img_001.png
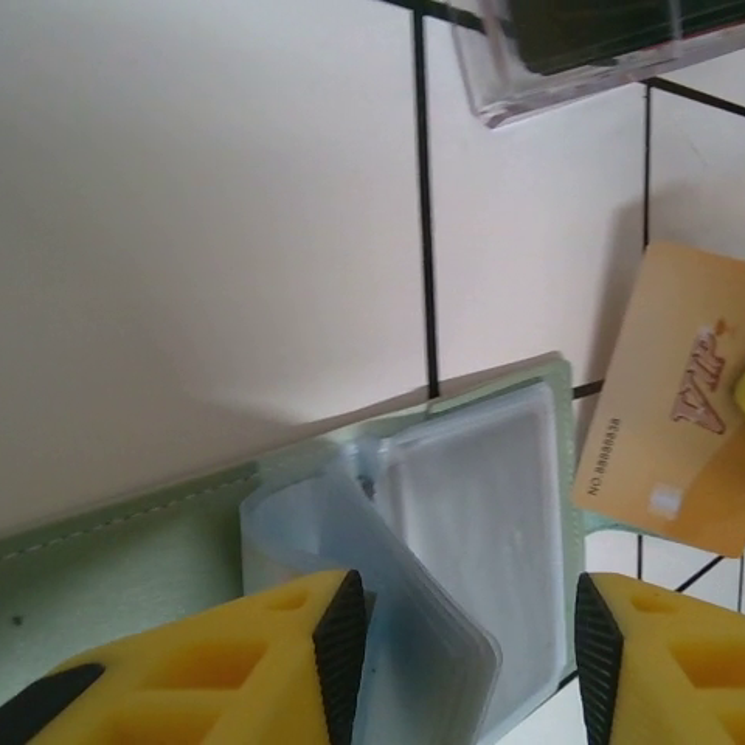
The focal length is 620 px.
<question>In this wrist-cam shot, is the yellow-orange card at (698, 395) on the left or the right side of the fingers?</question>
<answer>Right.</answer>
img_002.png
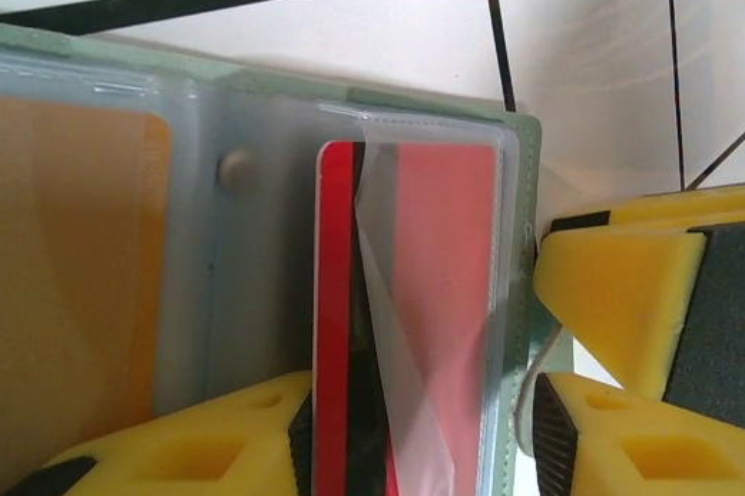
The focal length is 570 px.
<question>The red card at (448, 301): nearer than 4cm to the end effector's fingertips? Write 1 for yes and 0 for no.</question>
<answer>1</answer>
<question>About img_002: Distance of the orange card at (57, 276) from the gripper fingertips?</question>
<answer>5.8cm.</answer>
